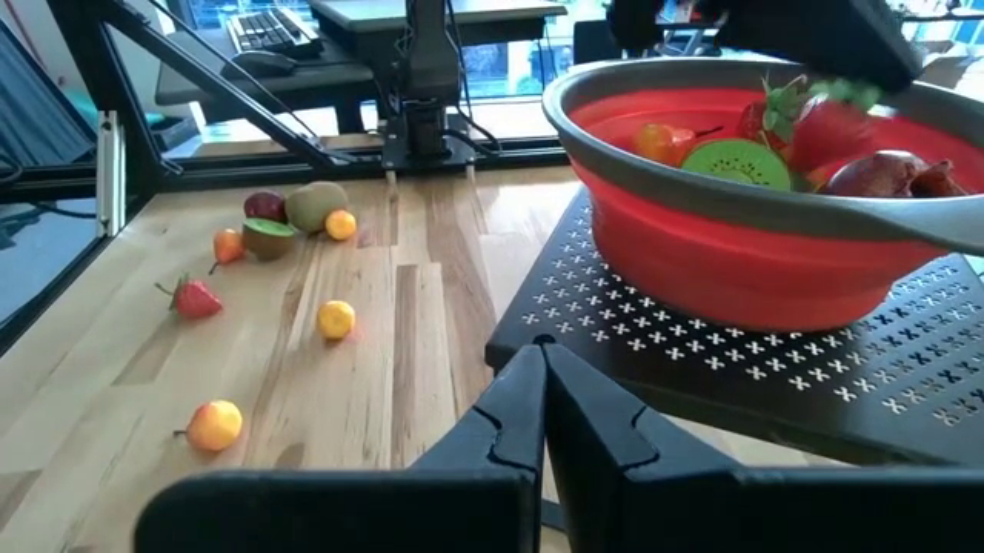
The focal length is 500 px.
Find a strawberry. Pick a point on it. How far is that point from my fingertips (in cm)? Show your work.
Where the fingertips would meet: at (550, 361), depth ≈ 10.9 cm
Strawberry: at (196, 304), depth ≈ 43.1 cm
Forward = object depth − fingertip depth = 43.1 − 10.9 = 32.2 cm
Right of the fingertips ≈ -27.7 cm
Down from the fingertips ≈ 0.7 cm
Straight-line distance = √(forward² + right² + down²) = √(32.2² + (-27.7)² + 0.7²) = 42.5 cm
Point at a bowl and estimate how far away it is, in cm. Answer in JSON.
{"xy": [771, 260], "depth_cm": 17.0}
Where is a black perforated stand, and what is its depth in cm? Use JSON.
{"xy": [863, 394], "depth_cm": 19.0}
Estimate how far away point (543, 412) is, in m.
0.077
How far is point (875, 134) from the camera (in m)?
0.260
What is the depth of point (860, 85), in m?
0.217
